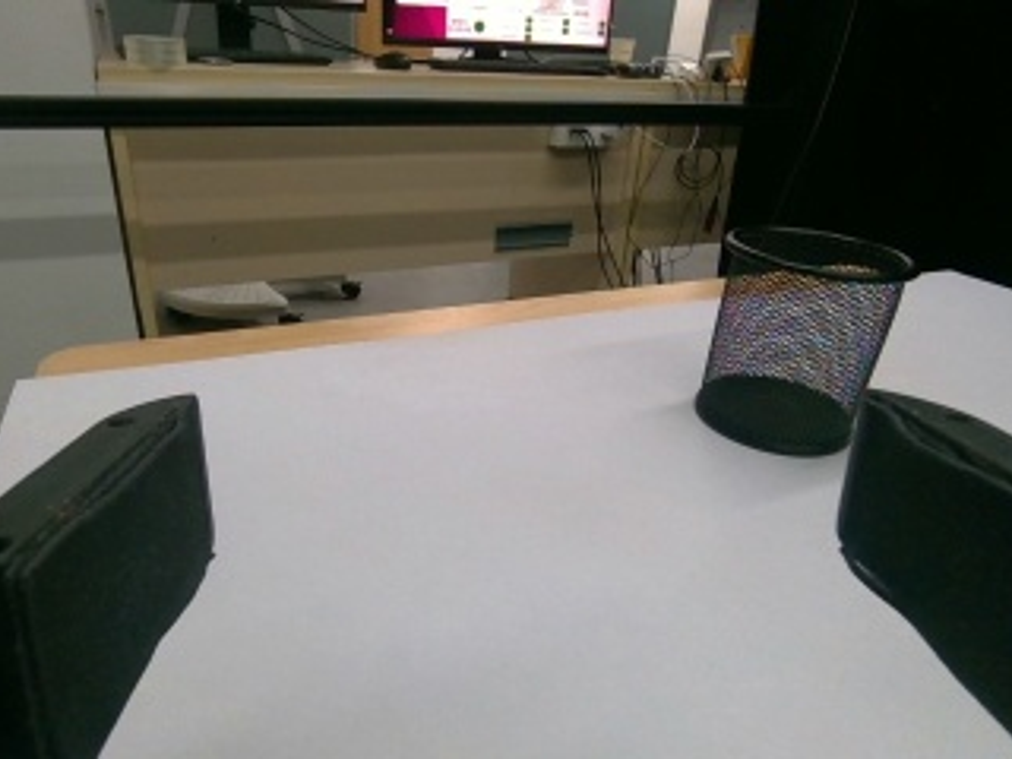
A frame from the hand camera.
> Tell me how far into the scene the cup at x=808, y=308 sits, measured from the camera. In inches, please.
about 12.6 in
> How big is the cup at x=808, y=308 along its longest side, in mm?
about 125 mm
